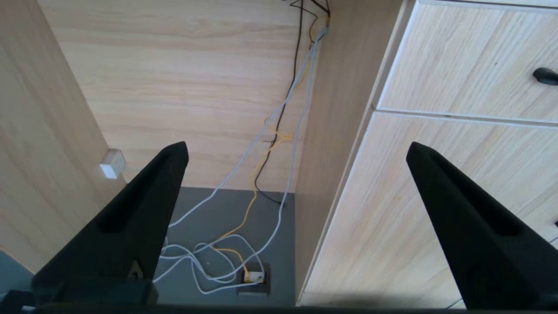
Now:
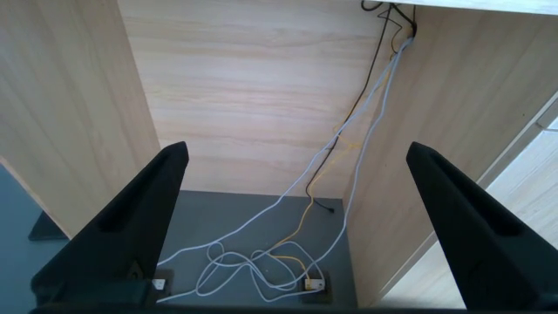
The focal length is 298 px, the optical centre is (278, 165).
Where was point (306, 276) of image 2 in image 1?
[244, 269]
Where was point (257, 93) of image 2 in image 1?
[190, 85]
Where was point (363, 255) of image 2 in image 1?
[299, 249]
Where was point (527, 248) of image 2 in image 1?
on the gripper
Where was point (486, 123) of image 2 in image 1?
[350, 107]
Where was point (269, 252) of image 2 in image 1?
[212, 245]
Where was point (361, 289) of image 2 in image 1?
[297, 282]
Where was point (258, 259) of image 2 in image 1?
[200, 252]
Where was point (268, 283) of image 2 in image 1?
[207, 275]
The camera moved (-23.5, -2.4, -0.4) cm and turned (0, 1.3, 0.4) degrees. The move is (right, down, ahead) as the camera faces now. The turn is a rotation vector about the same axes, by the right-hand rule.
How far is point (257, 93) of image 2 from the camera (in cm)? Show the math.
In image 1: (190, 85)
Lens distortion: small
Without the rotation = (190, 85) rotated by (0, -1.3, -0.4) degrees = (182, 85)
Parallax in x = 182 − 257 = -75 px
Pixels from centre = 182 − 278 = -96 px
Depth = (focal length × move right − pixels from centre × move ahead) / parallax = (298 × (-23.5) − (-96) × (-0.4)) / (-75) = (-7003 − 38.4) / (-75) = -7041.4 / (-75) = 93.9 cm
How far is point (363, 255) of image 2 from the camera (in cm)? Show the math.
In image 1: (299, 249)
Lens distortion: small
Without the rotation = (299, 249) rotated by (0, -1.3, -0.4) degrees = (293, 249)
Parallax in x = 293 − 363 = -70 px
Pixels from centre = 293 − 278 = 15 px
Depth = (focal length × move right − pixels from centre × move ahead) / parallax = (298 × (-23.5) − 15 × (-0.4)) / (-70) = (-7003 − (-6)) / (-70) = -6997 / (-70) = 100.0 cm
